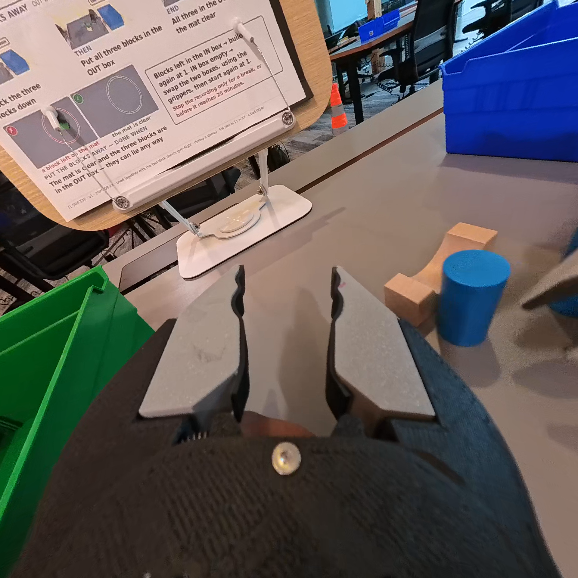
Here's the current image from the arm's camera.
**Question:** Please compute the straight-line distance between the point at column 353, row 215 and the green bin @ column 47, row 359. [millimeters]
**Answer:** 363

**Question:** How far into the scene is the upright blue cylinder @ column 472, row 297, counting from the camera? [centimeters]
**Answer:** 13.1

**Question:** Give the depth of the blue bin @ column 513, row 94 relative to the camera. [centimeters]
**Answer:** 24.8

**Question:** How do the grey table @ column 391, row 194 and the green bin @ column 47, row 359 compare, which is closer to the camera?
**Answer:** green bin

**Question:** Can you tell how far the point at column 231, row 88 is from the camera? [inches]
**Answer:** 9.7

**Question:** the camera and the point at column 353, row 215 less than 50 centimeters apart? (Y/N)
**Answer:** Y.

